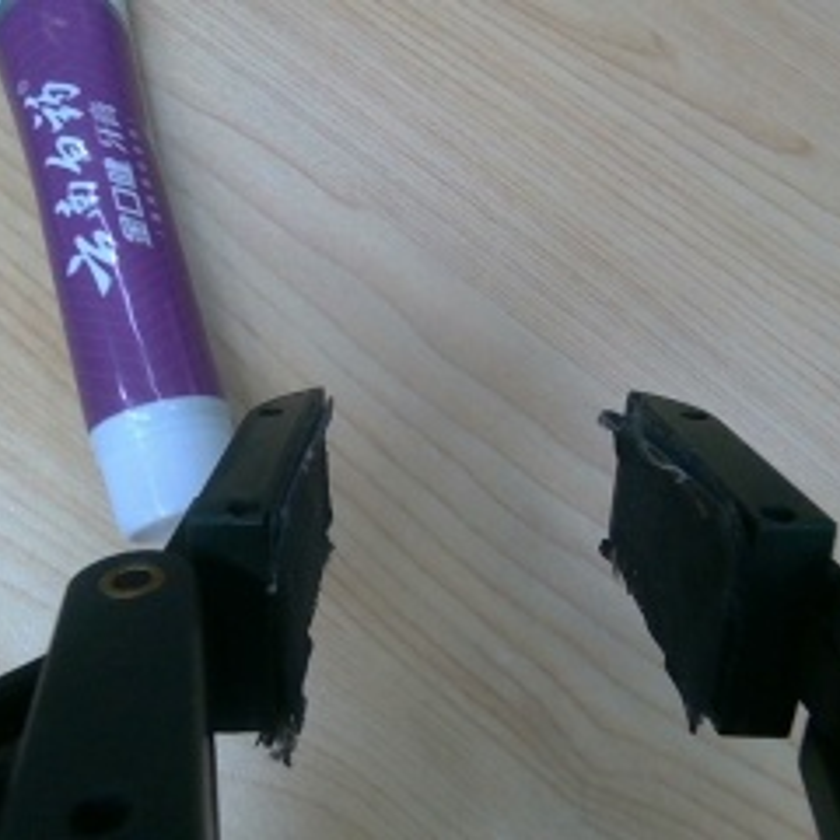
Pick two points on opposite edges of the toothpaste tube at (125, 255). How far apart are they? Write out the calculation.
True size ≈ 2.6 cm
Edges: (54, 275), (175, 242)
Size in pixels = √((175 − 54)² + (275 − 242)²) = 125 px
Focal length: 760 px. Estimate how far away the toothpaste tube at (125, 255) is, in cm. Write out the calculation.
Depth = focal length × true size / size in pixels = 760 × 2.6 / 125 = 15.8 cm
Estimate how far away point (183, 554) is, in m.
0.075
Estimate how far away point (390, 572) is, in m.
0.178
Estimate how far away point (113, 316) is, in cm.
15.4
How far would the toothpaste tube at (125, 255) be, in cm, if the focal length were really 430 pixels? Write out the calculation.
Depth = focal length × true size / size in pixels = 430 × 2.6 / 125 = 8.9 cm
